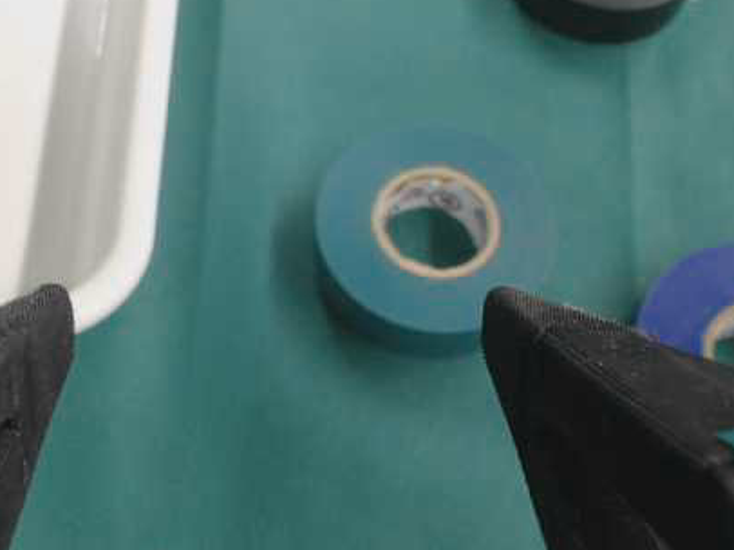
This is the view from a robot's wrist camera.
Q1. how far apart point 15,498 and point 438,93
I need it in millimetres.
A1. 263 millimeters

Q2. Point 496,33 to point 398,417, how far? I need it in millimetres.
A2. 142 millimeters

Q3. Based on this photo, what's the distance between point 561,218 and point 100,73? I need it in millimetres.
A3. 153 millimeters

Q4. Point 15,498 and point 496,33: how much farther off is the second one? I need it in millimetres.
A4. 253 millimeters

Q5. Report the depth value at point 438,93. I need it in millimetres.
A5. 379 millimeters

